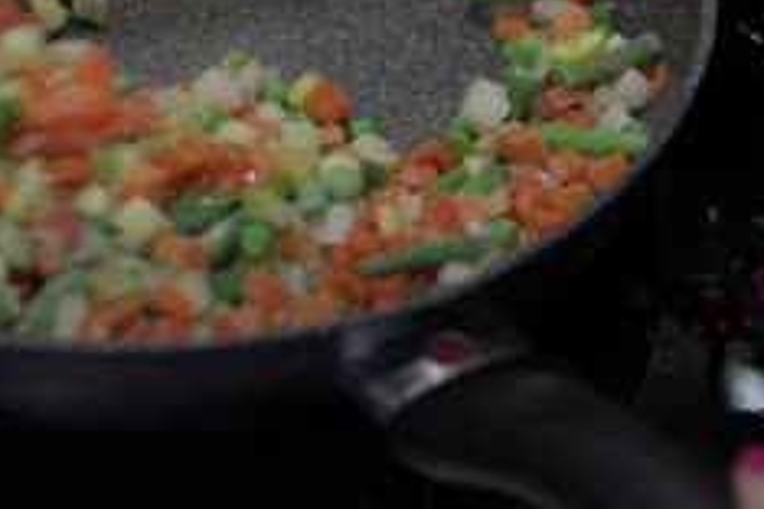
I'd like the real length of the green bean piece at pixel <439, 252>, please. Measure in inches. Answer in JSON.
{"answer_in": 1.5}

